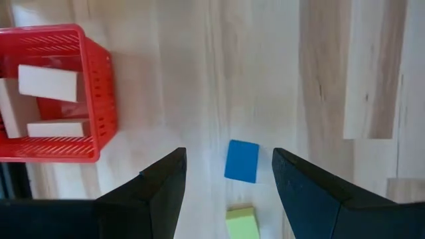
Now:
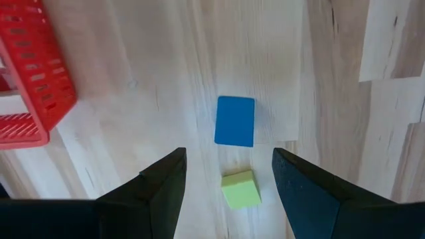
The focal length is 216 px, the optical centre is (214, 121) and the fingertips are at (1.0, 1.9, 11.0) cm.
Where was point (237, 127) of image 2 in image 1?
[243, 165]
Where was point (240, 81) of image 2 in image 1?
[248, 130]
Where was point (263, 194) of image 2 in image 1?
[262, 231]
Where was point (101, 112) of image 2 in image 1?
[133, 144]
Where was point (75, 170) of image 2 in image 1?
[99, 191]
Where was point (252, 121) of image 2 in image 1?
[255, 161]
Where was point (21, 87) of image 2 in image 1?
[91, 117]
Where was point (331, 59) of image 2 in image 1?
[320, 119]
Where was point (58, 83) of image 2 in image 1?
[110, 117]
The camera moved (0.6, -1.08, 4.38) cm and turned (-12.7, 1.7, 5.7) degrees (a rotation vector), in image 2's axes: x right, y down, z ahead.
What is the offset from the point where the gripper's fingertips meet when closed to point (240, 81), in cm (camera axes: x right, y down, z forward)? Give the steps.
Match in image 1: (248, 130)
Lens distortion: small
With the camera's turn undone = (248, 130) rotated by (12.7, -1.7, -5.7) degrees = (240, 79)
Shift in y = 79 - 81 = -2 px, too small to triangulate
Estimated depth ≈ 17.2 cm
Right of the camera = (x - centre x) × depth / focal length = (240 - 214) × 17.2 / 216 = 2.1 cm
Down from the camera = (y - centre y) × depth / focal length = (81 - 121) × 17.2 / 216 = -3.2 cm
From the fingertips = (right, down, depth) - fingertips = (2.1, -3.2, 17.2) - (1.0, 1.9, 11.0) = (1.1, -5.1, 6.2) cm
Between the fingers? no
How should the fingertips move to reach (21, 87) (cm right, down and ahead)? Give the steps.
Match in image 1: (91, 117)
Lens distortion: small
With the camera's turn undone = (91, 117) rotated by (12.7, -1.7, -5.7) degrees = (77, 81)
Shift in x = 77 - 21 = 56 px
Pixels from centre = 77 - 214 = -137 px
Depth = (focal length × move right - pixels from centre × move ahead) / shift = (216 × 0.6 - (-137) × 4.38) / 56 = (129.6 - (-600.06)) / 56 = 729.66 / 56 = 13.0 cm
Right of the camera ≈ -11.8 cm
Down from the camera ≈ -2.0 cm
From the fingertips = (right, down, depth) - fingertips = (-11.8, -2.0, 13.0) - (1.0, 1.9, 11.0) = (-12.8, -3.9, 2.0) cm
Between the fingers? no
